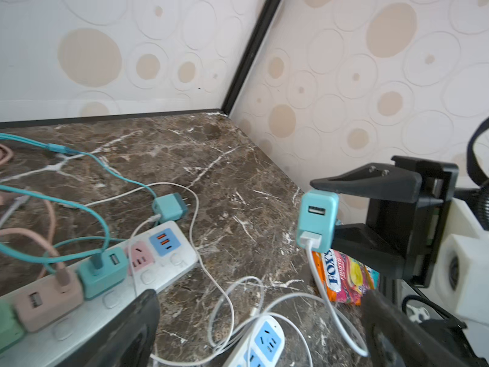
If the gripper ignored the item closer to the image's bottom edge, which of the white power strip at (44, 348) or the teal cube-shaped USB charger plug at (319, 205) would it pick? The teal cube-shaped USB charger plug
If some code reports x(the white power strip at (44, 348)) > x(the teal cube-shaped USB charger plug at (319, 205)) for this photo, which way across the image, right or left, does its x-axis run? Left
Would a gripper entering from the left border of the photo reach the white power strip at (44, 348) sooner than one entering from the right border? Yes
